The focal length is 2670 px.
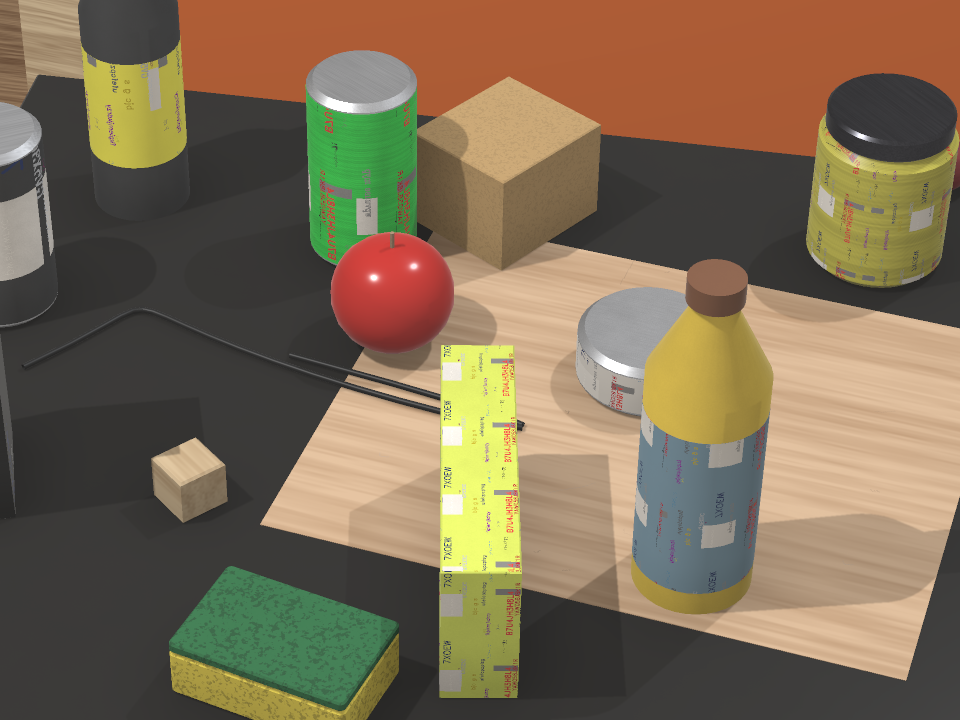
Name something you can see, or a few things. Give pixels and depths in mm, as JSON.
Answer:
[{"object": "jar", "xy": [883, 180], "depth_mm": 1574}, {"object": "bottle", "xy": [702, 450], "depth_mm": 1335}]

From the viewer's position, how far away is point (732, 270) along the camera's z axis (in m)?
1.312

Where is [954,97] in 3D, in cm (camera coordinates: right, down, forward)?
(32.9, -18.2, 185.4)

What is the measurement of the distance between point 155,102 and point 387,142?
152 millimetres

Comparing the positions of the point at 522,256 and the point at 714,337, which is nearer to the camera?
the point at 714,337

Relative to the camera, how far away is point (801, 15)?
1834 millimetres

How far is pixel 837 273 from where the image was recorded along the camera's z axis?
1628 mm

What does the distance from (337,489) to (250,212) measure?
0.883ft

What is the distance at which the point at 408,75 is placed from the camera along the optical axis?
5.197 ft

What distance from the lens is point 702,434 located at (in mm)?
1329

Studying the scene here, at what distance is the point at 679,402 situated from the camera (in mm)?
1323

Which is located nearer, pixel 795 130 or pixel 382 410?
pixel 382 410

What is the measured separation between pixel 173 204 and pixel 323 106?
0.158 metres

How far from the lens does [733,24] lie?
6.060 feet

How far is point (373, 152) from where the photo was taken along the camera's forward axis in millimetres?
1577

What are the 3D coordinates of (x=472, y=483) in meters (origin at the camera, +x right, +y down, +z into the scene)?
(-0.004, 0.062, 1.352)

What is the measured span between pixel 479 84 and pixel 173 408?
0.475 metres

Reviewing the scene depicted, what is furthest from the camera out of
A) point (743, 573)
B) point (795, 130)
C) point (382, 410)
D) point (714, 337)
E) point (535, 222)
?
point (795, 130)
